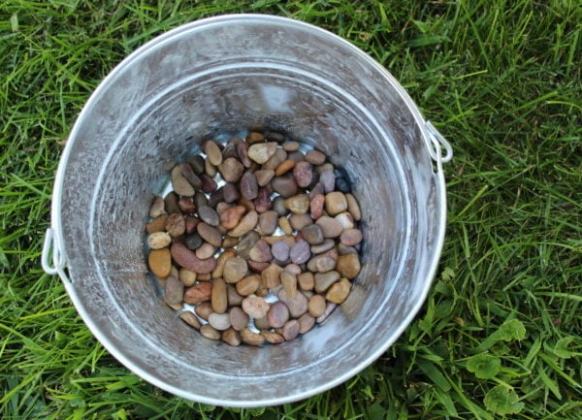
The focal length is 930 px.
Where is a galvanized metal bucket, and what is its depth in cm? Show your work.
Position in the image: (232, 102)
Opposite edges: (43, 265), (438, 134)
Apparent span = √((438 − 43)² + (265 − 134)²) = 416 px
Actual span ≈ 32.3 cm
Distance = focal length × actual span ÷ apparent span = 930 × 32.3 ÷ 416 = 72.2 cm
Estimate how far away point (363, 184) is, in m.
0.785
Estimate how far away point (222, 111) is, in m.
0.787
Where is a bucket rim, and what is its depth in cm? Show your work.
Position in the image: (368, 357)
Opposite edges: (62, 258), (443, 159)
Apparent span = √((443 − 62)² + (258 − 159)²) = 394 px
Actual span ≈ 27.4 cm
Distance = focal length × actual span ÷ apparent span = 930 × 27.4 ÷ 394 = 64.7 cm
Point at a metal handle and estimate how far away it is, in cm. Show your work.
Position in the image: (53, 257)
Opposite edges: (47, 229), (65, 285)
Apparent span = √((65 − 47)² + (285 − 229)²) = 59 px
Actual span ≈ 4.1 cm
Distance = focal length × actual span ÷ apparent span = 930 × 4.1 ÷ 59 = 64.6 cm
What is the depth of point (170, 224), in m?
0.790
